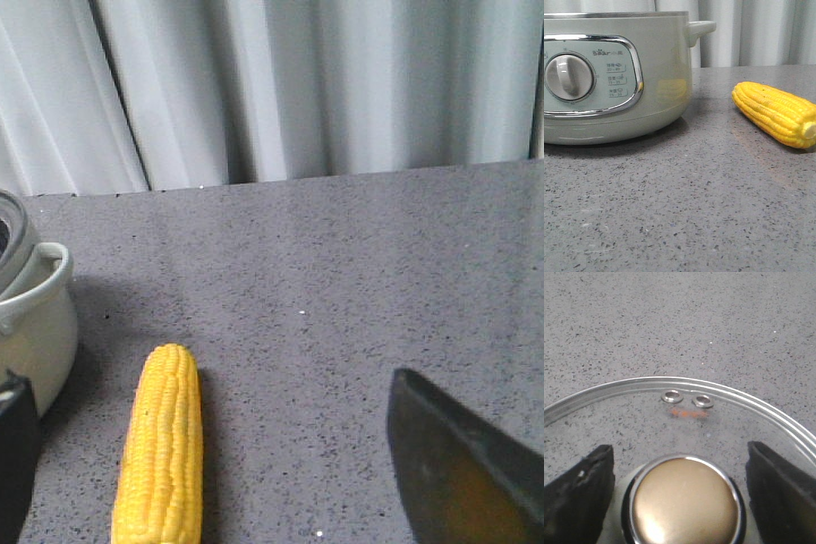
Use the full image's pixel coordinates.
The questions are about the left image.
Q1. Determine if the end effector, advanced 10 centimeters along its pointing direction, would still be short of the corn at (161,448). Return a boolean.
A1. true

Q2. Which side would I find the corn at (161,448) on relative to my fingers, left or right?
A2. left

